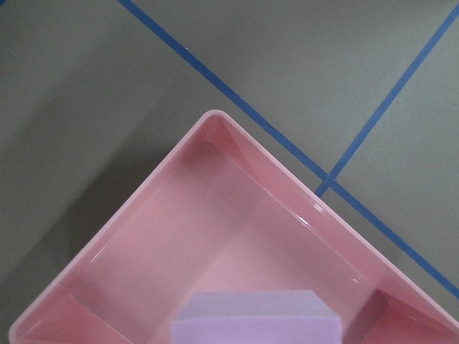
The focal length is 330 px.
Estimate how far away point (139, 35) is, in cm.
37.0
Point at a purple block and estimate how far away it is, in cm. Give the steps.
Position in the image: (292, 317)
Edge pixels: (176, 317), (338, 317)
Apparent size = 338 − 176 = 162 px
Real size ≈ 6.3 cm
Depth = focal length × real size / apparent size = 330 × 6.3 / 162 = 12.8 cm
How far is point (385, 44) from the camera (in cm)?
41.5
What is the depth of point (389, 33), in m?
0.42
